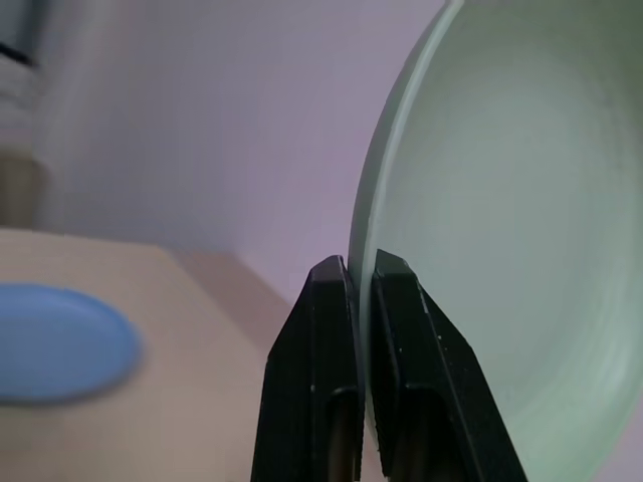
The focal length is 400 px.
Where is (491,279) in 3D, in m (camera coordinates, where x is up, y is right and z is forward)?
(-0.013, 0.060, 0.136)

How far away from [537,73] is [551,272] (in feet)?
0.248

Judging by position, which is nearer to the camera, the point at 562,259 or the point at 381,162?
the point at 381,162

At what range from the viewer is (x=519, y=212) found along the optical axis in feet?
0.456

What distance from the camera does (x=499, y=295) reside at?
0.140m

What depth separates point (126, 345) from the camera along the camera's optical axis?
0.470 meters

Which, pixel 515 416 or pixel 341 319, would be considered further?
pixel 515 416

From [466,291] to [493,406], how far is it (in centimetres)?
7.2

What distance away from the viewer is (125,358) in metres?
0.451

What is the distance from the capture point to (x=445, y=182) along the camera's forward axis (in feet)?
0.384

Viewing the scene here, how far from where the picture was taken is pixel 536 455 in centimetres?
14.8

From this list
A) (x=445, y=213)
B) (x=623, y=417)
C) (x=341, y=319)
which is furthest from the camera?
(x=623, y=417)

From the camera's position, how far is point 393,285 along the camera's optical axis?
7.3 centimetres

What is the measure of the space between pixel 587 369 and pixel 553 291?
4.2 centimetres

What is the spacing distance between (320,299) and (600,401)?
0.163 m

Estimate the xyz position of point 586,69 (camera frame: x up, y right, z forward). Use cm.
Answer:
(6.1, 9.7, 14.1)

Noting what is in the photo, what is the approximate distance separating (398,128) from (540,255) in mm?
106

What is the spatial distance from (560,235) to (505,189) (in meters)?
0.044

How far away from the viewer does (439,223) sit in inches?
4.65

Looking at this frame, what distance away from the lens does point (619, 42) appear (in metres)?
0.140

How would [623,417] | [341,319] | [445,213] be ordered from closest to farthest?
[341,319] < [445,213] < [623,417]

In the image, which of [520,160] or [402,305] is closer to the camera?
[402,305]

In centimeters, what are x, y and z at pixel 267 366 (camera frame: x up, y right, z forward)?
(-2.1, -0.8, 6.5)
